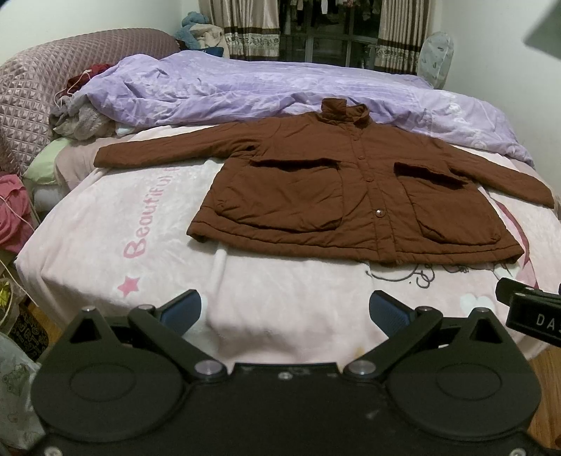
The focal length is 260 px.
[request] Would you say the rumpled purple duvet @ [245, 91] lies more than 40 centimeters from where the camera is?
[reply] yes
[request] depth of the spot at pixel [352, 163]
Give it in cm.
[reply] approx. 51.5 centimeters
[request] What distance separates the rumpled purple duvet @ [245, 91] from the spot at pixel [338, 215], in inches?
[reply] approx. 27.9 inches
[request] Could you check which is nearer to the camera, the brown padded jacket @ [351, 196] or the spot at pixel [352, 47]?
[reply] the brown padded jacket @ [351, 196]
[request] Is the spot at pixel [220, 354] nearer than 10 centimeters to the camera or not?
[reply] no
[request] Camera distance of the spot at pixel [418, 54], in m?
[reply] approx. 2.050 meters
